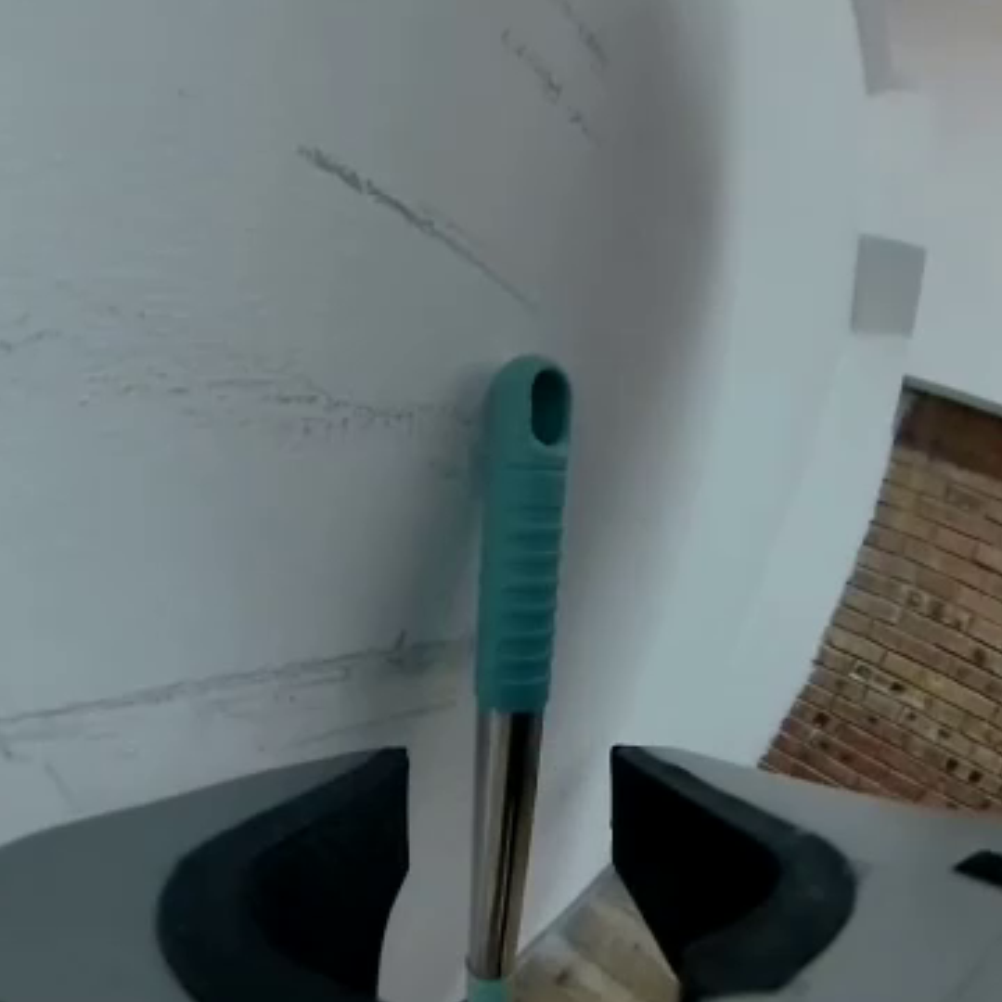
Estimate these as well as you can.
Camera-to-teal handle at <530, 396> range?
About 11.1 centimetres

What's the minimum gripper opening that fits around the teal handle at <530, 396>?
About 2.0 centimetres

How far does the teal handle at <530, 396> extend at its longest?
About 9.9 centimetres

